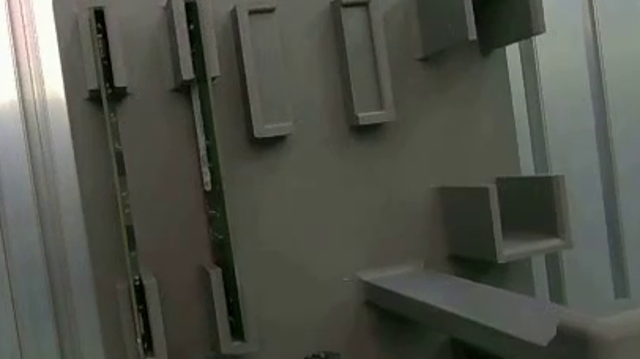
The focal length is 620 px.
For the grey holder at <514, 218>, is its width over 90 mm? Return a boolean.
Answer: False
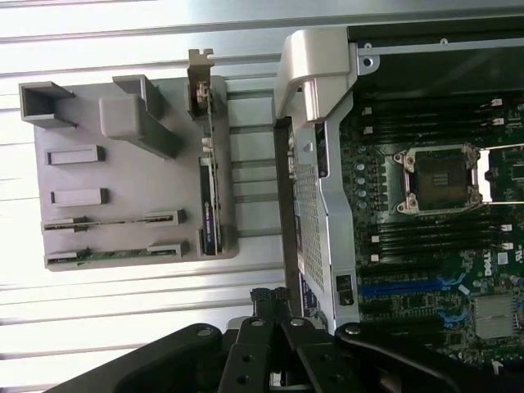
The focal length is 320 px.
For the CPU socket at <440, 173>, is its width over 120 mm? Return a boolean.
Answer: False
